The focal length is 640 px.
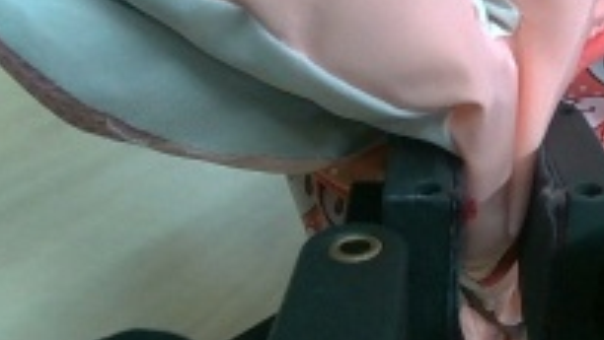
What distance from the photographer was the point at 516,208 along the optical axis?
88 millimetres

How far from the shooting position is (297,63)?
3.13 inches

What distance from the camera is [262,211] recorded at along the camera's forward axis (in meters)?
0.266

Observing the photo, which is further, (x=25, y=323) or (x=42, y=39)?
(x=25, y=323)

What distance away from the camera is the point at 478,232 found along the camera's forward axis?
9.1 cm

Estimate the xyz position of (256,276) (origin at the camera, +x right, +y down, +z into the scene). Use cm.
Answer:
(-1.6, 4.0, 25.4)

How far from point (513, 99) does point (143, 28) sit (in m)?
0.048

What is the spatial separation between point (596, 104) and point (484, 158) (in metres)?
0.035

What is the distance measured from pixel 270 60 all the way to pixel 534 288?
0.045 m

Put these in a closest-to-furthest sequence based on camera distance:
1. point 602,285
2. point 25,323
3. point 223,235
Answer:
point 602,285 < point 25,323 < point 223,235

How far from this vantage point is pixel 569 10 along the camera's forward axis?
0.259 feet

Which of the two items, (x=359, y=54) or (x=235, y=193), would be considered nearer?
(x=359, y=54)

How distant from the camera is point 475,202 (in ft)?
0.291

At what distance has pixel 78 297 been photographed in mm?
242

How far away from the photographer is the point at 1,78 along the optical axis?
276mm

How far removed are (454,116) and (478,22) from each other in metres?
0.013

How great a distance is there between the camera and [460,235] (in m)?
0.089

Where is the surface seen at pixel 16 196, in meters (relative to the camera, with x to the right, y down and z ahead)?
(-0.101, 0.009, 0.255)

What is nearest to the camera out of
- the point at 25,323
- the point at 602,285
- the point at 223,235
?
the point at 602,285

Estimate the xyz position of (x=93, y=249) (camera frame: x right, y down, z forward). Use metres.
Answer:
(-0.073, 0.028, 0.250)

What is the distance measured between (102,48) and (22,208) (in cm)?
18.7

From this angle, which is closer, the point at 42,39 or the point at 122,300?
the point at 42,39

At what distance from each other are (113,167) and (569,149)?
0.698ft
